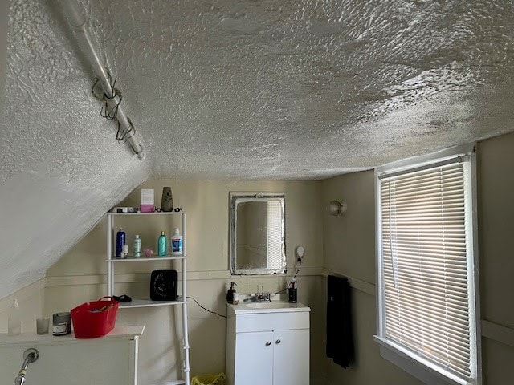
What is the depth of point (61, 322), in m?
1.896
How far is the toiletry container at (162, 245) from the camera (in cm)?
355.3
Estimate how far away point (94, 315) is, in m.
1.866
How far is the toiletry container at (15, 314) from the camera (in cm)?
194.4
